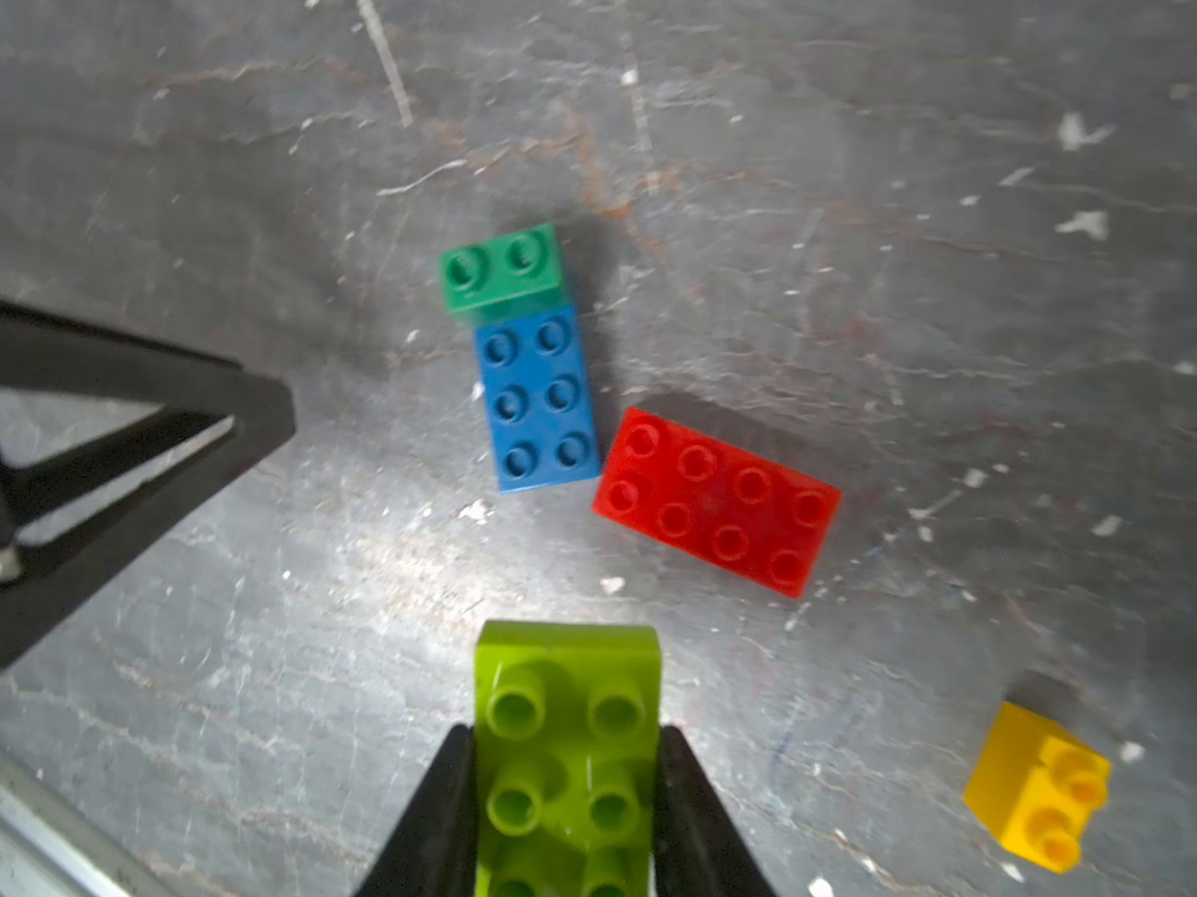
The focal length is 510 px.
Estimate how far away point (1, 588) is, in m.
0.10
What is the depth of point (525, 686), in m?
0.08
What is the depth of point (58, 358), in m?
0.11
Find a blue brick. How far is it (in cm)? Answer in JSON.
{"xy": [531, 359], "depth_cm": 15.1}
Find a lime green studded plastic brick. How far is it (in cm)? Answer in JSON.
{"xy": [566, 682], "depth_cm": 8.2}
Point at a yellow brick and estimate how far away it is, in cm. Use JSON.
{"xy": [1038, 781], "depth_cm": 13.4}
